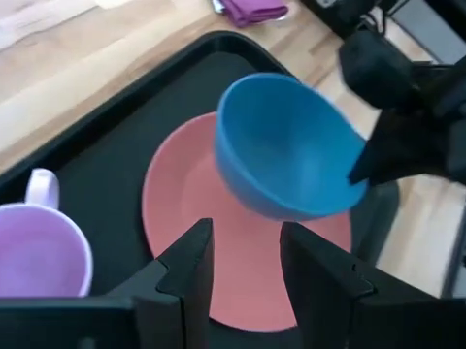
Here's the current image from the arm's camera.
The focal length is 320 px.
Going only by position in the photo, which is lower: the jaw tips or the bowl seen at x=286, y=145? the jaw tips
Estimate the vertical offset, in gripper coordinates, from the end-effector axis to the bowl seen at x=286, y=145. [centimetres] 2.4 centimeters down
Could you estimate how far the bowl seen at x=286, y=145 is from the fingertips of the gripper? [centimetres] 22.6 centimeters
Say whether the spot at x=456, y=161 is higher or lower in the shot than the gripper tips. higher
